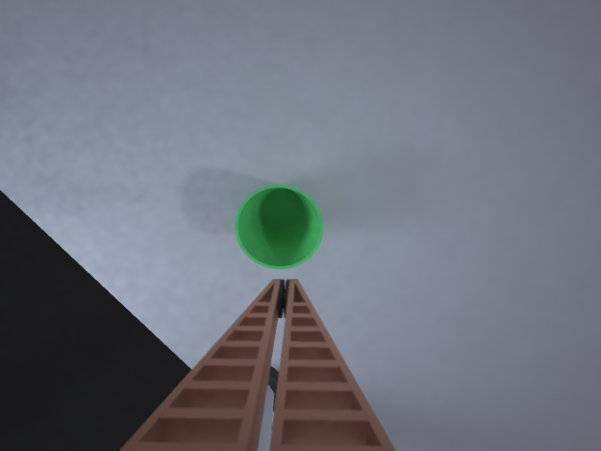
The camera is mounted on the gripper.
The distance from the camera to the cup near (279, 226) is 32.1 cm.
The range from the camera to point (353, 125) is 29.3 cm.
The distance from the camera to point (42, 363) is 43.4 cm.
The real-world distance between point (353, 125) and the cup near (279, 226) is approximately 15.2 cm.
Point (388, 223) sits 32.8 cm from the camera.
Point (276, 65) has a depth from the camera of 27.4 cm.
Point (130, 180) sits 30.4 cm from the camera.
